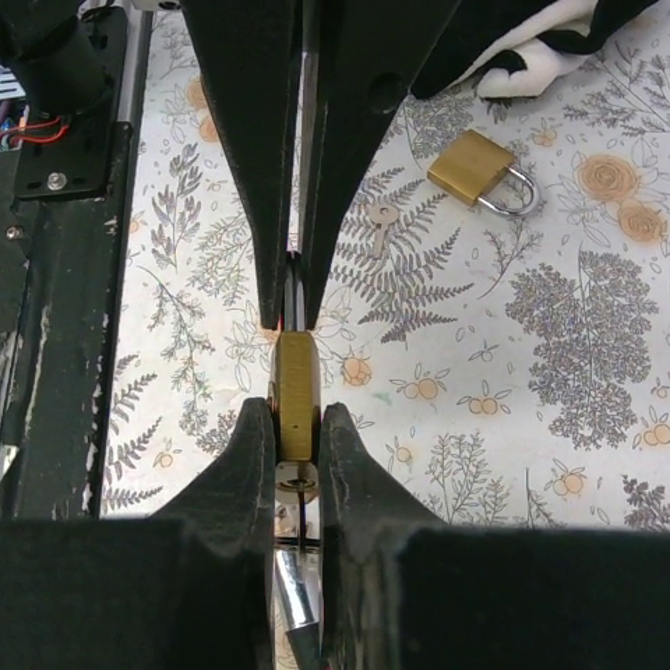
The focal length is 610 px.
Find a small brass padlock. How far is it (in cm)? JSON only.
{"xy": [471, 168], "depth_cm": 40.5}
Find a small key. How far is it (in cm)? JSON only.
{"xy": [384, 215], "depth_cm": 41.4}
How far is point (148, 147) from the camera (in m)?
0.461
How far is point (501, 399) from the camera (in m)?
0.354
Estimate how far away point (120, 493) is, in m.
0.354
